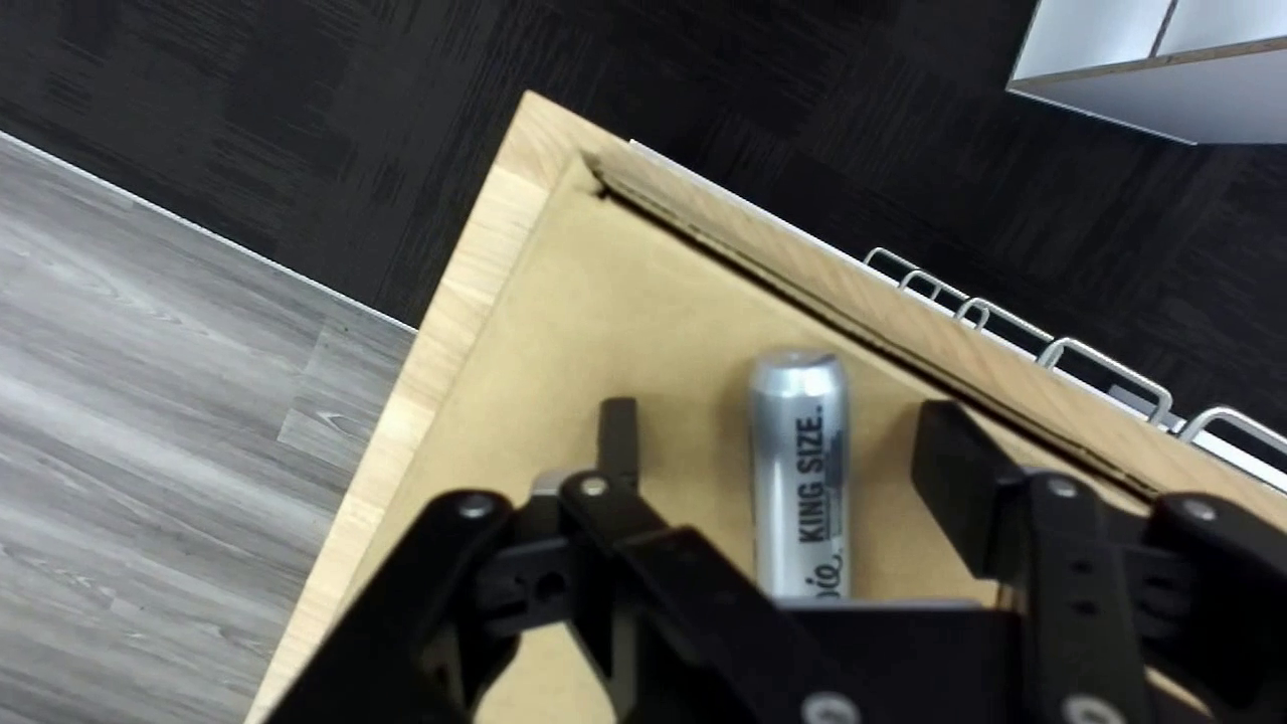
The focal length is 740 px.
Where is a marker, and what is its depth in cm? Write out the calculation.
Location: (801, 483)
Edges: (754, 475), (847, 475)
Apparent size = 847 − 754 = 93 px
Actual size ≈ 1.9 cm
Distance from the camera = focal length × actual size / apparent size = 740 × 1.9 / 93 = 15.1 cm
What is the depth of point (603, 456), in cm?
13.4
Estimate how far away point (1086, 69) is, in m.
0.893
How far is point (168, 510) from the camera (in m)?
1.228
